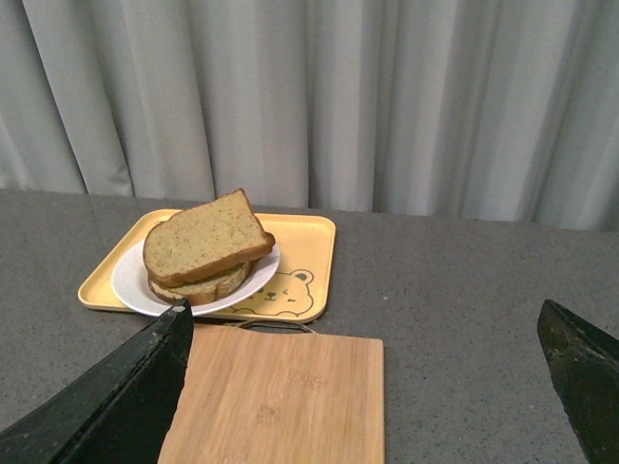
How far away does the slice at (214, 236) sit from the point where this was shot?
=> roughly 49.3 cm
Horizontal alignment with the slice at (214, 236) requires moving which way, left or right?
=> left
